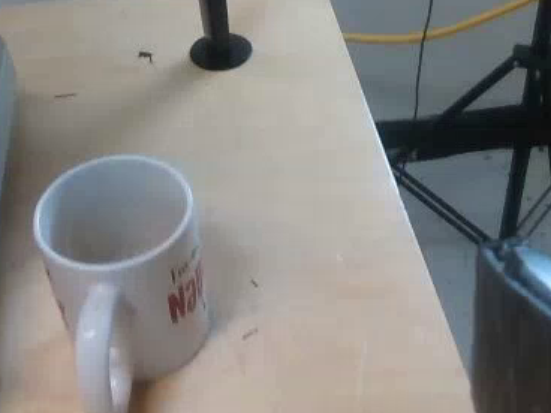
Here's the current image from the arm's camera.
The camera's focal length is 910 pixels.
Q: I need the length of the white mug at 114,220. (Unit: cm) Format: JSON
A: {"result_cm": 12.0}
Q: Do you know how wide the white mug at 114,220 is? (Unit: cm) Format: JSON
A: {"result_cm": 7.6}
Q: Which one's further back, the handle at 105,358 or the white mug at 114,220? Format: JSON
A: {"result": "white mug"}
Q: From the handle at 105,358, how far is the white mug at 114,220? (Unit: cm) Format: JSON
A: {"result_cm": 10.7}
